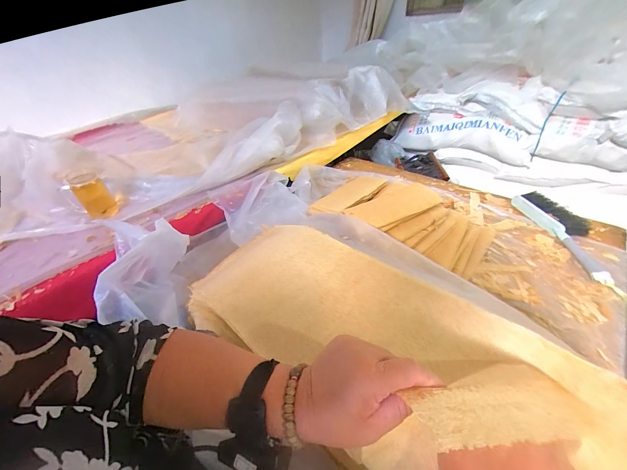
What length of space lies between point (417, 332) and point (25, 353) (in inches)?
16.56

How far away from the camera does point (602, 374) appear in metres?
0.28

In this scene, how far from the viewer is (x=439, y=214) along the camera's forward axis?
29.69 inches

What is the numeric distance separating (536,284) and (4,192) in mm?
1502

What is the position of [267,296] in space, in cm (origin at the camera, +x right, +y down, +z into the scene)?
(-8.1, 10.7, 46.4)

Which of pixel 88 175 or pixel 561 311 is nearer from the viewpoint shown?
pixel 561 311

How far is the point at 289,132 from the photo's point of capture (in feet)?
3.68

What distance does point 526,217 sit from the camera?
0.84 meters

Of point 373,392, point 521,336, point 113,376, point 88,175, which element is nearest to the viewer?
point 373,392

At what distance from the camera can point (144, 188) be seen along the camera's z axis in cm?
87.5

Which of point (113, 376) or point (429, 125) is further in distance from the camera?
point (429, 125)

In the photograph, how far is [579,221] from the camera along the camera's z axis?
30.62 inches

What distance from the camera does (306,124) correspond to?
1116 millimetres

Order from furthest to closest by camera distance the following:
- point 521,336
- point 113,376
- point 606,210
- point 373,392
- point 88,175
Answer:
point 606,210, point 88,175, point 521,336, point 113,376, point 373,392

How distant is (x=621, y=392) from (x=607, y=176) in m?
1.46

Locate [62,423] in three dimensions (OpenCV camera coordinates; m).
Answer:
(-0.180, 0.135, 0.191)

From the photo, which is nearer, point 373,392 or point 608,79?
point 373,392

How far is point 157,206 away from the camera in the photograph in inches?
31.17

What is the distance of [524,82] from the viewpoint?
47.40 inches

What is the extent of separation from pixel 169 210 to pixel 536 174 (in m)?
1.68

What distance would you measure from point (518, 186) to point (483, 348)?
1.44 metres

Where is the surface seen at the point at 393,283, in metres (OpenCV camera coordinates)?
(0.134, 0.081, 0.447)

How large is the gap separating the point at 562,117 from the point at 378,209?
3.703 feet
